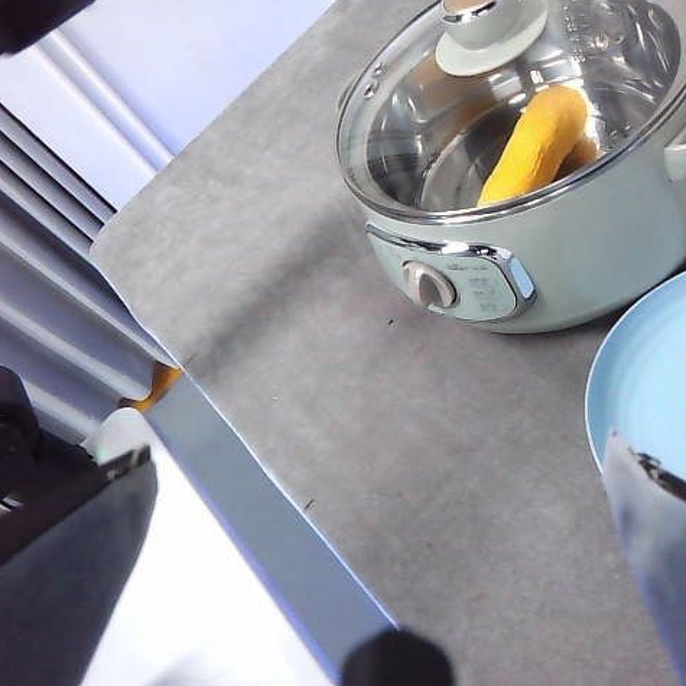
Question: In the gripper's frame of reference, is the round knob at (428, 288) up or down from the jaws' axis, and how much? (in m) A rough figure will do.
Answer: 0.05 down

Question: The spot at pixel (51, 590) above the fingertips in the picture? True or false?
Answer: False

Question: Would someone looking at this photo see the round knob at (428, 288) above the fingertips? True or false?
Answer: True

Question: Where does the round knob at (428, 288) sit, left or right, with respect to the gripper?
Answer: right

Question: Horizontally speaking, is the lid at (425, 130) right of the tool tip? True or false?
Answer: True

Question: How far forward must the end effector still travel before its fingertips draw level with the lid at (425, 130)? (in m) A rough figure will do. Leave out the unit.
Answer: 0.40

